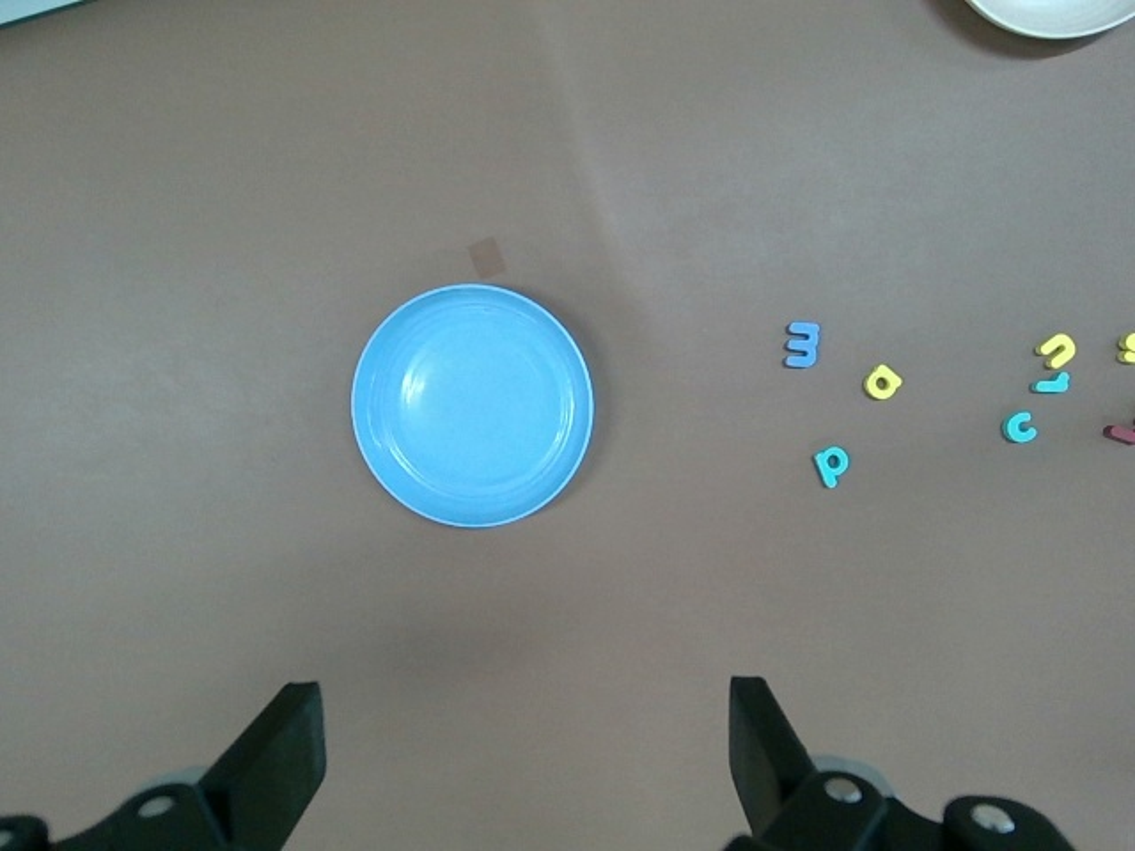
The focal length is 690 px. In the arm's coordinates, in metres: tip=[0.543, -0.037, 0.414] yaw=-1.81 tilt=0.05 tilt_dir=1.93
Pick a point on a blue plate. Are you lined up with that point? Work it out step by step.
Blue plate: pixel (470, 394)
Going straight down, the gripper lands at: (582, 451)
Offset right in the image: about -0.094 m
Offset up in the image: about 0.047 m
Image right, in the arm's axes = (cos(yaw), sin(yaw)) = (cos(-1.81), sin(-1.81)) = (-0.237, -0.972)
Image up, in the arm's axes = (-sin(yaw), cos(yaw)) = (0.972, -0.237)
Move = offset right * image right + offset up * image up = -0.094 * (-0.237, -0.972) + 0.047 * (0.972, -0.237) = (0.068, 0.080) m
Target = tip + move = (0.543, -0.037) + (0.068, 0.080) = (0.611, 0.043) m
Length of the move = sqrt(0.068^2 + 0.080^2) = 0.105 m
Lined up (within 0.02 m)? 0.105 >= 0.02, so no
